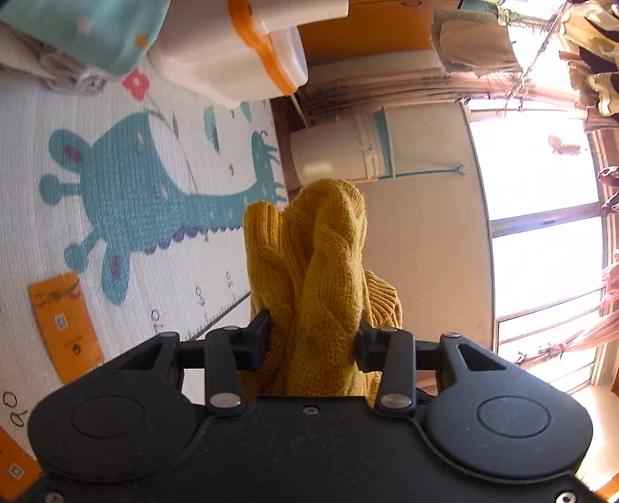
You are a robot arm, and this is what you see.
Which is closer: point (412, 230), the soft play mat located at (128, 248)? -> The soft play mat located at (128, 248)
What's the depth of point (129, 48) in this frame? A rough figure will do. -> 134 mm
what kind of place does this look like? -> it looks like a room in a home, with a printed mat on the floor and bright windows.
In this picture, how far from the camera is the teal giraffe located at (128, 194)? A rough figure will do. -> 273 mm
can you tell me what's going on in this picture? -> a black gripper is holding a bunched-up knitted garment over a mat with a cartoon giraffe on it, in a room with bright windows and clothes hanging up.
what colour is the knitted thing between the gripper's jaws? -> mustard yellow
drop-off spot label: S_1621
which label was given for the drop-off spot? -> the drop-off spot is labelled S_1621.
